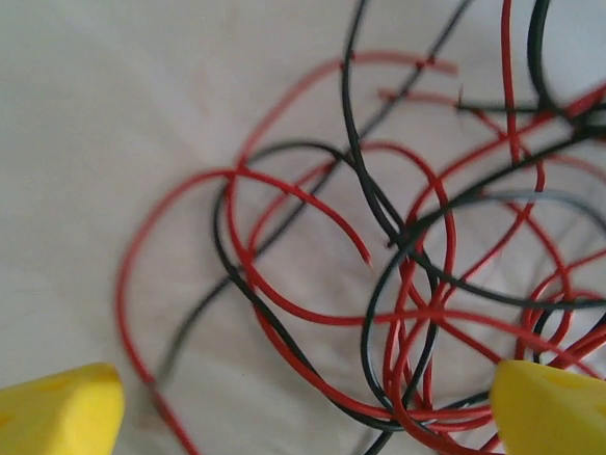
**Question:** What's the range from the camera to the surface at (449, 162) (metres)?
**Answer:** Roughly 0.209 m.

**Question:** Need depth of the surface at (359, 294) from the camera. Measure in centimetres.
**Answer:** Around 16.9 cm.

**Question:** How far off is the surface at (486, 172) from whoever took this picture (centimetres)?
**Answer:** 21.4 cm, roughly.

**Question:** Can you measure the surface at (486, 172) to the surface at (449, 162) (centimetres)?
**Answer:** About 2.3 cm apart.

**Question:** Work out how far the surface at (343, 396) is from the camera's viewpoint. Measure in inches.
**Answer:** About 5.8 in.

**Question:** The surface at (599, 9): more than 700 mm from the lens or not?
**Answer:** No.

